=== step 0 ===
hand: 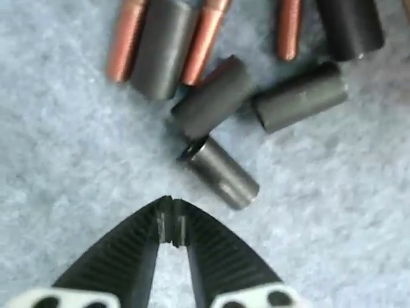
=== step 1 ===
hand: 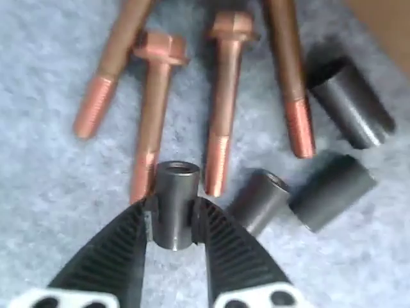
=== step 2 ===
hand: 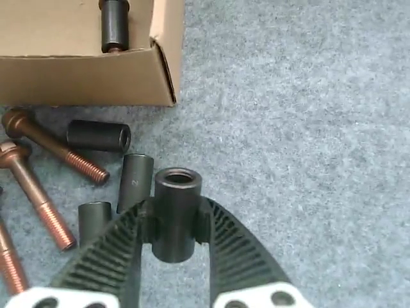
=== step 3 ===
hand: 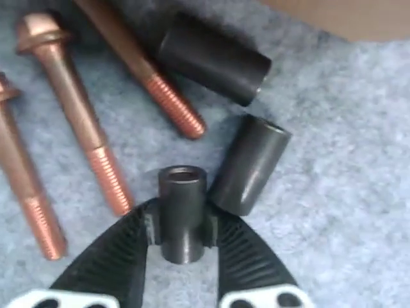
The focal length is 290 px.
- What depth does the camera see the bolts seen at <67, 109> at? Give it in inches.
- 4.1 in.
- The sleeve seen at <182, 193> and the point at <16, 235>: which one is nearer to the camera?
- The sleeve seen at <182, 193>.
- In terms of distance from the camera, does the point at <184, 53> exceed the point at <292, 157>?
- Nope.
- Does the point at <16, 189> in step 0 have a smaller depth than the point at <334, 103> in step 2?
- Yep.
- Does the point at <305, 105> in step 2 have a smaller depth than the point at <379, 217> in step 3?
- Nope.
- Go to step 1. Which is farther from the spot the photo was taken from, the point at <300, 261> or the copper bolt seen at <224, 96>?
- The point at <300, 261>.
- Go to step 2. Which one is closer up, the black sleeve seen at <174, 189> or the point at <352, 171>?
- The black sleeve seen at <174, 189>.
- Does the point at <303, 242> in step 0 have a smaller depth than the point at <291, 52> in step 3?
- Nope.
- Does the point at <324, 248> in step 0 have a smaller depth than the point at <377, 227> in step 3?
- Nope.
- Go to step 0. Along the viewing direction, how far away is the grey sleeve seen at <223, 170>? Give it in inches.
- 4.7 in.
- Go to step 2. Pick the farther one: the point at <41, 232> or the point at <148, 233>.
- The point at <41, 232>.
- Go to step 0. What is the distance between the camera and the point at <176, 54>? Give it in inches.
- 4.1 in.
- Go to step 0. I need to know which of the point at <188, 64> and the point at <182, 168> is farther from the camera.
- The point at <182, 168>.
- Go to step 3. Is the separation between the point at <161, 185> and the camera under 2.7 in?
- Nope.
